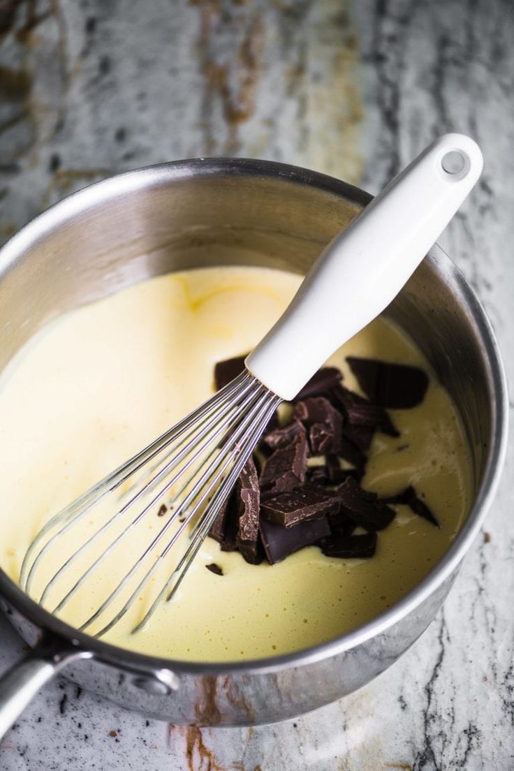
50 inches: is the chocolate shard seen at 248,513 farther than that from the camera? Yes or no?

no

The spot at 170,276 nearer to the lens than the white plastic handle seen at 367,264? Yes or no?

no

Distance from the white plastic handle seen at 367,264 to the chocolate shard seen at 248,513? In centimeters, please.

Looks like 10.6 centimeters.

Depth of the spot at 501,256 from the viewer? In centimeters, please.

That's 63.7 centimeters.

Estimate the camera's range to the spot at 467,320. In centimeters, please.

Close to 52.7 centimeters.

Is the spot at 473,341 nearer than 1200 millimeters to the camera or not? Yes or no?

yes

